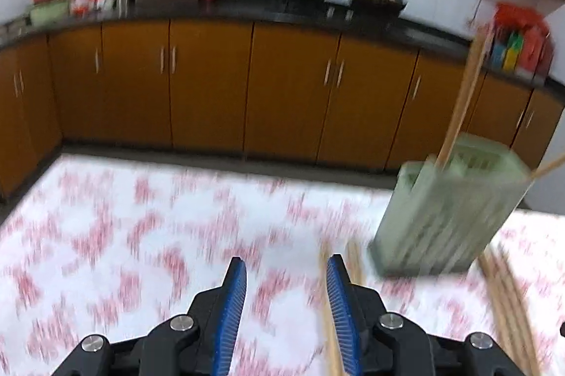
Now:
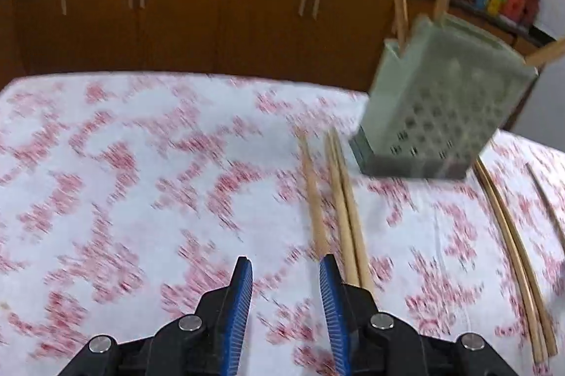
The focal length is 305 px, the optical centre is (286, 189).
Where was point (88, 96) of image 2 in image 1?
[137, 190]
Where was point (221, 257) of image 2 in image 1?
[261, 351]
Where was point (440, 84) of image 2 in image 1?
[443, 210]
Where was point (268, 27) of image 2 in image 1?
[294, 95]
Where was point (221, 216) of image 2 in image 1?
[260, 318]
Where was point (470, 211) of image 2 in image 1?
[468, 303]
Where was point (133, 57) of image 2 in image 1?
[164, 118]
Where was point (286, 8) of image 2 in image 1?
[311, 77]
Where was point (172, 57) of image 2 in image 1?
[202, 122]
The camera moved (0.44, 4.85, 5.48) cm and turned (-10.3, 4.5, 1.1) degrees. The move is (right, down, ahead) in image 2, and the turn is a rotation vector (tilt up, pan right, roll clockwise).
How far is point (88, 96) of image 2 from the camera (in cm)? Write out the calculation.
Same point in image 1: (137, 190)
Lens distortion: too large to triangulate
Depth ≈ 27.3 cm
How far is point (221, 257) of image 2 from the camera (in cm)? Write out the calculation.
Same point in image 1: (261, 351)
Lens distortion: too large to triangulate
Depth ≈ 18.1 cm
